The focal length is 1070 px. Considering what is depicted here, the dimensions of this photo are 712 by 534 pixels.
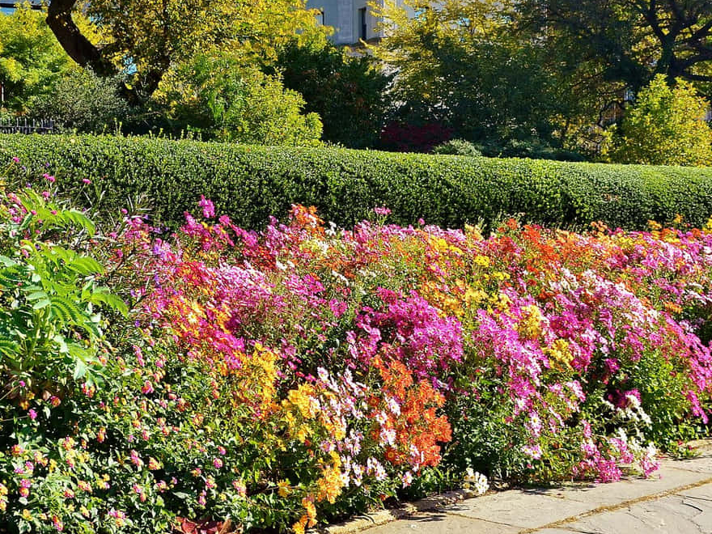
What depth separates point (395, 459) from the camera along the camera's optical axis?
506 cm

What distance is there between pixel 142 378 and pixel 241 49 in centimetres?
1557

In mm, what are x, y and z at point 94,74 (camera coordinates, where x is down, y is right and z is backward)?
(-2991, -4050, -16171)

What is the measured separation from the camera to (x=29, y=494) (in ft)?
11.8

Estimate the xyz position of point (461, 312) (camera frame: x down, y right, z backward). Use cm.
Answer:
(25, 58, -620)

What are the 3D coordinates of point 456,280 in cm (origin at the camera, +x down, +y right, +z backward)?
(8, 62, -688)

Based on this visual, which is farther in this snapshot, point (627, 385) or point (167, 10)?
point (167, 10)

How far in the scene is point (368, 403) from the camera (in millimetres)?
5107

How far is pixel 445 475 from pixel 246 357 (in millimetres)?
1320

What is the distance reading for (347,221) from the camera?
30.2 feet

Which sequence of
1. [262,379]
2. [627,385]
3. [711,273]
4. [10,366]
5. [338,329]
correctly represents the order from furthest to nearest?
[711,273]
[627,385]
[338,329]
[262,379]
[10,366]

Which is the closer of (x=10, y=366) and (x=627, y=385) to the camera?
(x=10, y=366)

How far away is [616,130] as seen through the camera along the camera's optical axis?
996 inches

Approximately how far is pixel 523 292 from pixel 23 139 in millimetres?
3645

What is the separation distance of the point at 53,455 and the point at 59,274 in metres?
0.73

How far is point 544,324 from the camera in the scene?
657cm

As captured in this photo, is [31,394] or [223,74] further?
[223,74]

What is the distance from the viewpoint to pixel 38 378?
3.93 meters

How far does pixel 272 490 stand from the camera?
4605 millimetres

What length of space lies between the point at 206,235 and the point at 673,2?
25338 millimetres

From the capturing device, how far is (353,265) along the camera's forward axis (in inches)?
268

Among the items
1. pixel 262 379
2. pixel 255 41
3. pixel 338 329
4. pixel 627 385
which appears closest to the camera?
pixel 262 379

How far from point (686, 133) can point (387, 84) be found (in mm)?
6901
